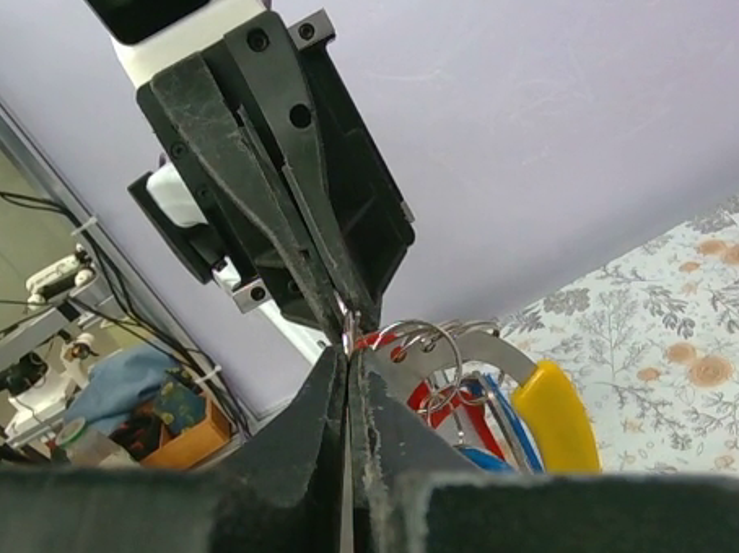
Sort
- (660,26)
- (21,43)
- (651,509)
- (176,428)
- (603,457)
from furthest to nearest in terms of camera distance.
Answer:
(176,428)
(660,26)
(21,43)
(603,457)
(651,509)

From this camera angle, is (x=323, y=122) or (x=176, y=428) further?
(x=176, y=428)

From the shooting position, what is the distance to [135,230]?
0.803 meters

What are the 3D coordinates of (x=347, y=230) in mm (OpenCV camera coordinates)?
(-8, -16, 219)

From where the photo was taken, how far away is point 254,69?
21.7 cm

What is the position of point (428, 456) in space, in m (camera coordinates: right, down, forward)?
(0.008, 0.024, 0.085)

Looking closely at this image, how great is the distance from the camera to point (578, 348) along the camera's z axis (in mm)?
723

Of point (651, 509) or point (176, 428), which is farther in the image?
point (176, 428)

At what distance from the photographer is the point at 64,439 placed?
814 mm

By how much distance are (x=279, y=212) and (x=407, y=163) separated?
63.4 cm

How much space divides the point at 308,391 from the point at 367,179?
141 mm

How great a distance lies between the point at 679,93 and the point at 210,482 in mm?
912

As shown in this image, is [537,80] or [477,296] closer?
[537,80]

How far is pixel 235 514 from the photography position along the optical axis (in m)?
0.033

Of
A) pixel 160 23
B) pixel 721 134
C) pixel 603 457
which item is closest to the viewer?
pixel 160 23

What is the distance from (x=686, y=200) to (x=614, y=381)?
35.2 cm

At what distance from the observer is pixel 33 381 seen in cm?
135.1

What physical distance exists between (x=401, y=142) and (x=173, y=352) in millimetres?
417

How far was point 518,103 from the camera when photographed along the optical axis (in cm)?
79.9

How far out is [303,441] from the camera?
89 millimetres

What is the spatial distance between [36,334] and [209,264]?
364mm

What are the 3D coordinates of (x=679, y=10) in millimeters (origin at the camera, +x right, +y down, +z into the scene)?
(375, -322, 775)

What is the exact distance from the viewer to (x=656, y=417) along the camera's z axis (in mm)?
593
